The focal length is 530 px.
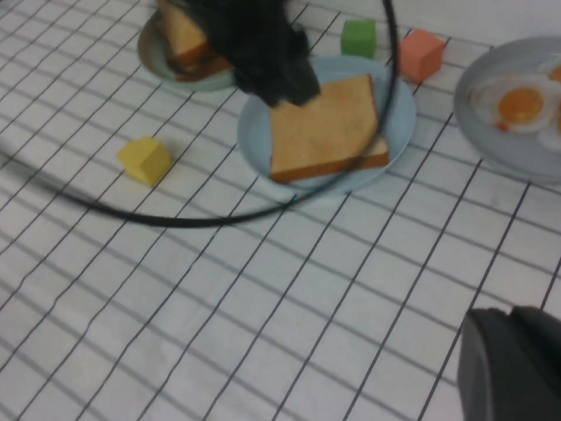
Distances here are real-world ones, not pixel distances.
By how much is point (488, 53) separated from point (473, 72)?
1.12 inches

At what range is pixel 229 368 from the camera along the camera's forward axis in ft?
1.449

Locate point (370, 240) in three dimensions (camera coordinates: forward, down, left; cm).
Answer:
(48.4, 2.7, -8.2)

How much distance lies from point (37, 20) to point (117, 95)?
24.8 centimetres

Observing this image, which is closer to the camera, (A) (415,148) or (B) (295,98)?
(B) (295,98)

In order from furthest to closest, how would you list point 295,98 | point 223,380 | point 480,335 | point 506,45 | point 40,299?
point 506,45 > point 40,299 > point 223,380 > point 295,98 > point 480,335

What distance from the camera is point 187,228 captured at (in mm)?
532

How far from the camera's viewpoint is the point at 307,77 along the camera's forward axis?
1.231 feet

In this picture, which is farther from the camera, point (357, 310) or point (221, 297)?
point (221, 297)

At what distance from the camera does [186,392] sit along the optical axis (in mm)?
437

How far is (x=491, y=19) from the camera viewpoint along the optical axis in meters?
0.588

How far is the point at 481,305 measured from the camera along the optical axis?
16.91 inches

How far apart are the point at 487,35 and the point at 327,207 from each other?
0.285 m

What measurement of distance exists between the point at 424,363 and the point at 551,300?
116 mm

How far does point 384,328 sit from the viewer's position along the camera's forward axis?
43.5 centimetres

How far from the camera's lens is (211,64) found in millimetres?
632

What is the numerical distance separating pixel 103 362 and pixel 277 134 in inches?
10.70

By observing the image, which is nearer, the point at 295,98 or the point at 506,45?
the point at 295,98

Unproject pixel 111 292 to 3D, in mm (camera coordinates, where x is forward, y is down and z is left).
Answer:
(507, 78, 160)

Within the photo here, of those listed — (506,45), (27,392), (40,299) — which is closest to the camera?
(27,392)

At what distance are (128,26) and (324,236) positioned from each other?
0.457m

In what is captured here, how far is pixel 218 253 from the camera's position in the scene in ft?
1.665

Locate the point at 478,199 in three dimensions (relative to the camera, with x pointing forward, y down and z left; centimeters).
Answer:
(48.7, -1.0, -18.3)
